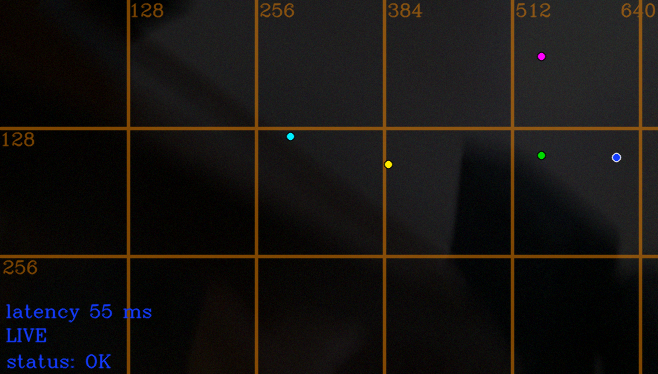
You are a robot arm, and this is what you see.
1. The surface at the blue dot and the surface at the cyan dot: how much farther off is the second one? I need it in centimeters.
7.3 cm
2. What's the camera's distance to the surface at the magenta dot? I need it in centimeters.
39.4 cm
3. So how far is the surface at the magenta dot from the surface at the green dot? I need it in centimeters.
10.9 cm
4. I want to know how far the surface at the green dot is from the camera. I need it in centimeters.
32.4 cm
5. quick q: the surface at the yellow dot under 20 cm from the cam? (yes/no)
no
